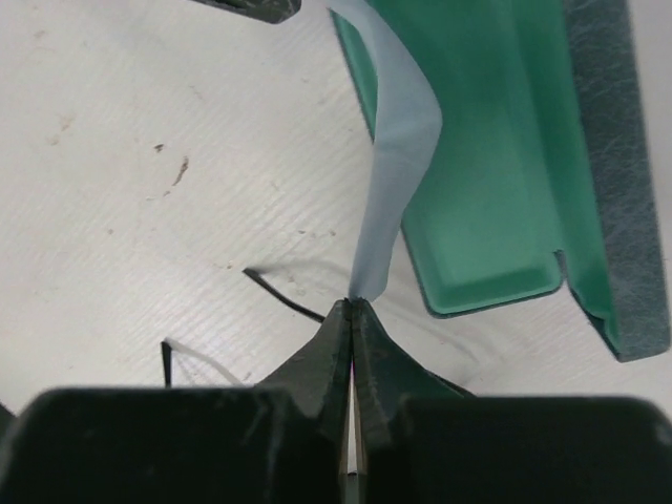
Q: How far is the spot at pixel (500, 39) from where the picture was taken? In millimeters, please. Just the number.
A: 187
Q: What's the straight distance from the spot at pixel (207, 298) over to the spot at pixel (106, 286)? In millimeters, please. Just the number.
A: 64
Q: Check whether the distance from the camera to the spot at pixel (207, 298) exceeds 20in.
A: no
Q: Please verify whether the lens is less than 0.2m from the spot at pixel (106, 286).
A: no
